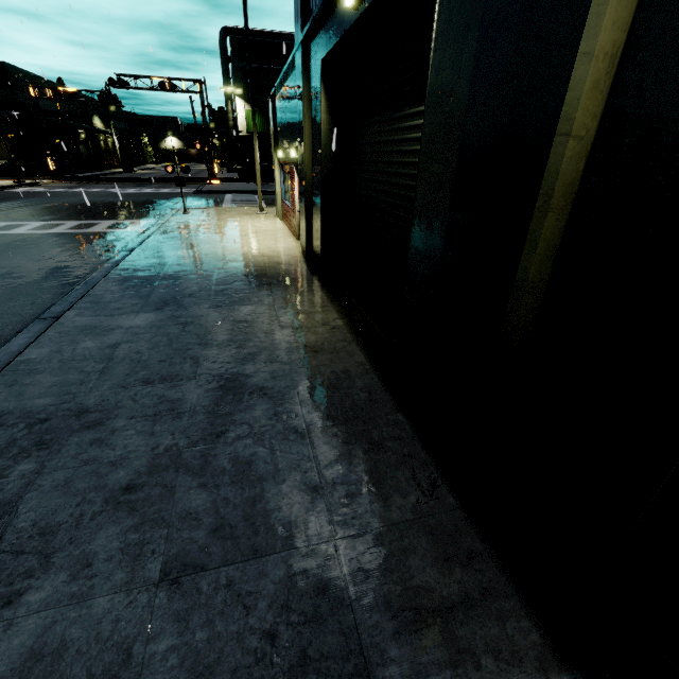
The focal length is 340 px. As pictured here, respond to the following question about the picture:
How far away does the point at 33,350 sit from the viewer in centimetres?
502

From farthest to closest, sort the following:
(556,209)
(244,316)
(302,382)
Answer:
(244,316) > (302,382) > (556,209)

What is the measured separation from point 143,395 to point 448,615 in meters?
3.83

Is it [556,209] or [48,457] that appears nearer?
[556,209]

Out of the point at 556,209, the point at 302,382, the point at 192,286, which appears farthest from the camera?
the point at 192,286

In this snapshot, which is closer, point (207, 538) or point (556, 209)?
point (556, 209)

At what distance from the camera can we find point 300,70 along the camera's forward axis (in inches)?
312

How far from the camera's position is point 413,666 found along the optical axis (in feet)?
6.50

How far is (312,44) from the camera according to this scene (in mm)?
7477

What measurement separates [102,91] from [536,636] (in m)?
53.7

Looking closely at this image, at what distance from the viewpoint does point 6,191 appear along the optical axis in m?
27.1

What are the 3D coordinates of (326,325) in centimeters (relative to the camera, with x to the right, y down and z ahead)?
(-24, -25, 603)

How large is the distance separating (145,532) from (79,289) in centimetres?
667

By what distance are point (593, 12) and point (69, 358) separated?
6279mm

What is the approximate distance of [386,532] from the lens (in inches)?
106

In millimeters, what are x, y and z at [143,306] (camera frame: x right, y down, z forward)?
(-3802, -649, 6594)

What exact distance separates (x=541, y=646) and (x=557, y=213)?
261 cm

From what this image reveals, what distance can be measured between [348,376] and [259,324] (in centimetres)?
221

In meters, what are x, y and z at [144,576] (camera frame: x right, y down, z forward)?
(-1.36, 1.65, 2.37)

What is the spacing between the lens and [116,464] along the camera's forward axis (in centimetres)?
322

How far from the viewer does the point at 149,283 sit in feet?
25.4

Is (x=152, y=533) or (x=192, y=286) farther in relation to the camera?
(x=192, y=286)

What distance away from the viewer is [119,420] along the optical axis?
375cm
